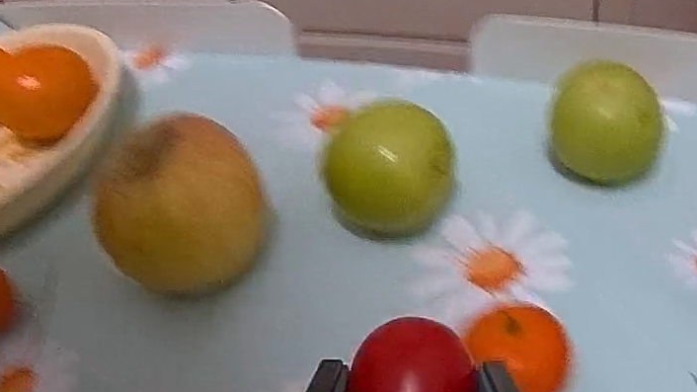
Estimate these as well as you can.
Prompt: Subtracting the camera distance of the small red tomato at pixel (410, 379) from that of the round green fruit at pixel (388, 156), is the result positive or negative?
Response: positive

Prompt: First claim: the small red tomato at pixel (410, 379) is nearer the camera than the round green fruit at pixel (388, 156). Second claim: the round green fruit at pixel (388, 156) is nearer the camera than the small red tomato at pixel (410, 379). Which is true, the second claim or the first claim?
Response: the first claim

